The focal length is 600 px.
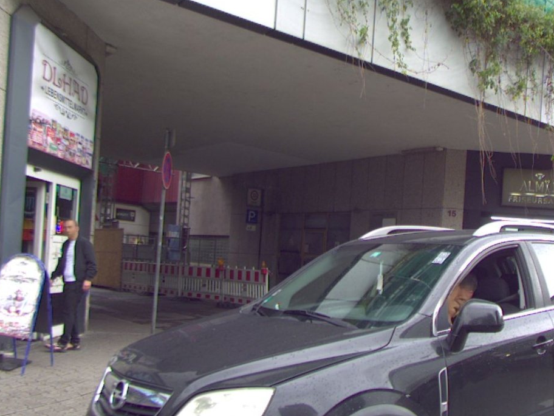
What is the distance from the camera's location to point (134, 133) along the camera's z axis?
58.3ft

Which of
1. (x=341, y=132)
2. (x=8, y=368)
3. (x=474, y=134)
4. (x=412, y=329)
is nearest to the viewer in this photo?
(x=412, y=329)

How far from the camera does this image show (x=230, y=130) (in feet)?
53.8

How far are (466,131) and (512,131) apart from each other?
105cm

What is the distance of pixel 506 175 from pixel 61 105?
11.4 m

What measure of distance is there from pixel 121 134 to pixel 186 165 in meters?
5.33

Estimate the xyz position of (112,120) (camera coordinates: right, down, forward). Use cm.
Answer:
(-424, -216, 1635)

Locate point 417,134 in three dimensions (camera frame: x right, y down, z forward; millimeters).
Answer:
(3545, -1760, 15025)

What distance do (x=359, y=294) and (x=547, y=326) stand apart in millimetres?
1497

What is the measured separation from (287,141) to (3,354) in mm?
11244

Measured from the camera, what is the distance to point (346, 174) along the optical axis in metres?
18.8

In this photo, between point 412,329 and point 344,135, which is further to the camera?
point 344,135

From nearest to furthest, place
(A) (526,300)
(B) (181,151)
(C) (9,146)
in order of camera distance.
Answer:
(A) (526,300) < (C) (9,146) < (B) (181,151)

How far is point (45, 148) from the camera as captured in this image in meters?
7.96

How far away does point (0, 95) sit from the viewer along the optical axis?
7.31 metres

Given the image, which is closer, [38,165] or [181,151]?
[38,165]

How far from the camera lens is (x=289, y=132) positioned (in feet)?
53.0

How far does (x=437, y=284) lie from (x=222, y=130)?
1358 cm

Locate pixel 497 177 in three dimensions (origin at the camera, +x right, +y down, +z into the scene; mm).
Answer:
(5840, -785, 15633)

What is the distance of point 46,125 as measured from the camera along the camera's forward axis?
7.94m

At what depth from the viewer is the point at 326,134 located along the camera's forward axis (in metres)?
15.9

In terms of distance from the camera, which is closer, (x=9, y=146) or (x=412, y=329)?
(x=412, y=329)

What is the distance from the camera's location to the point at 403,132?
1497 centimetres
